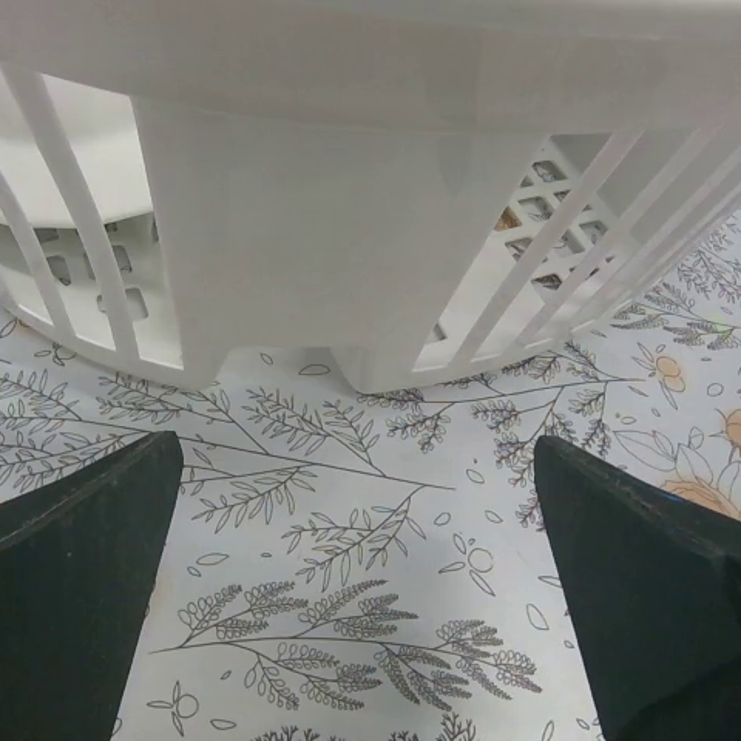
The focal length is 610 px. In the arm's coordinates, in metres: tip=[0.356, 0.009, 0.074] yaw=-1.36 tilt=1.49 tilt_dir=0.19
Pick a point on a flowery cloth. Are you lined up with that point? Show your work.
Flowery cloth: at (358, 590)
Spot straight below the gripper: (324, 528)
Gap right in the image ≈ 0.011 m
Gap up in the image ≈ -0.019 m
Image right, in the arm's axes = (cos(yaw), sin(yaw)) = (cos(-1.36), sin(-1.36)) = (0.209, -0.978)
Image up, in the arm's axes = (-sin(yaw), cos(yaw)) = (0.978, 0.209)
Move = gap right · image right + gap up · image up = 0.011 · (0.209, -0.978) + (-0.019) · (0.978, 0.209) = (-0.016, -0.015) m
New position = tip + move = (0.356, 0.009) + (-0.016, -0.015) = (0.340, -0.006) m
Distance to move = √((-0.016)² + (-0.015)²) = 0.022 m
Lined up (within 0.02 m)? 0.022 ≥ 0.02, so no
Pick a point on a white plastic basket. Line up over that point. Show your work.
White plastic basket: at (176, 181)
Spot straight below the gripper: (324, 528)
Gap right in the image ≈ -0.046 m
Gap up in the image ≈ 0.029 m
Image right, in the arm's axes = (cos(yaw), sin(yaw)) = (cos(-1.36), sin(-1.36)) = (0.209, -0.978)
Image up, in the arm's axes = (-sin(yaw), cos(yaw)) = (0.978, 0.209)
Move = gap right · image right + gap up · image up = -0.046 · (0.209, -0.978) + 0.029 · (0.978, 0.209) = (0.019, 0.051) m
New position = tip + move = (0.356, 0.009) + (0.019, 0.051) = (0.375, 0.060) m
Distance to move = √(0.019² + 0.051²) = 0.054 m
Lined up already (within 0.02 m)? 0.054 ≥ 0.02, so no
